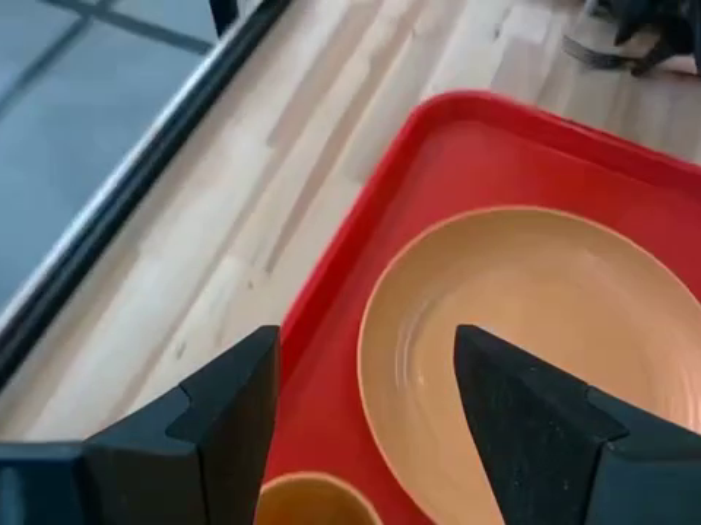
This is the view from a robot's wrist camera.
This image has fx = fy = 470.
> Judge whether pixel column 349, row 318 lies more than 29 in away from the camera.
No.
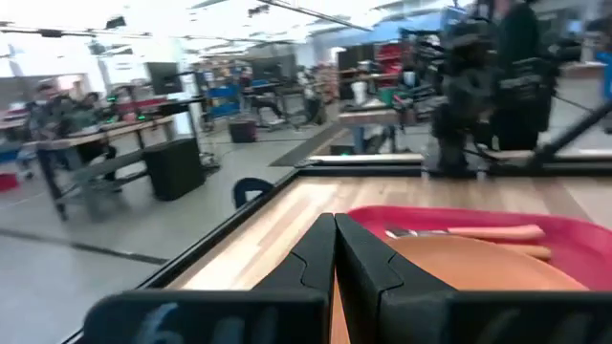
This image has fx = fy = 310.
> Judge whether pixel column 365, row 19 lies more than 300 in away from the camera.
No.
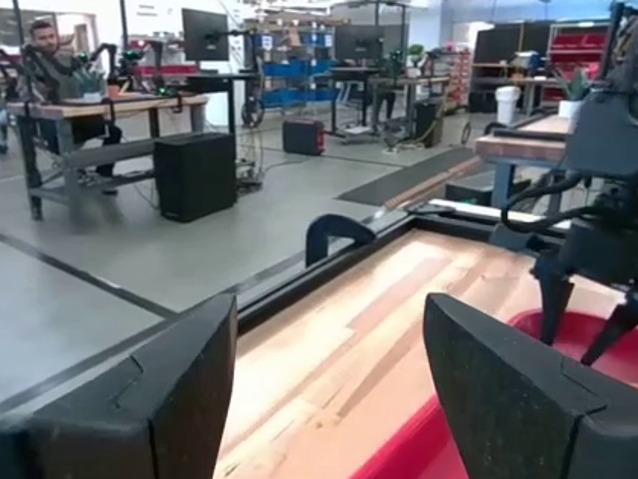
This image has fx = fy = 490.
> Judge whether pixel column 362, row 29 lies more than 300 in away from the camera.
No.
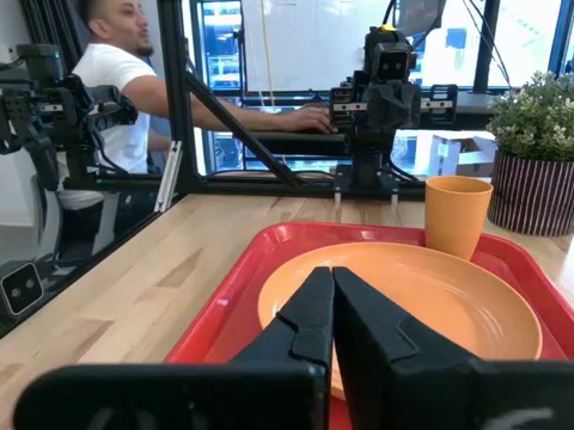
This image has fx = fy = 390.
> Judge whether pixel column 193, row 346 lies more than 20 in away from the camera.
No.
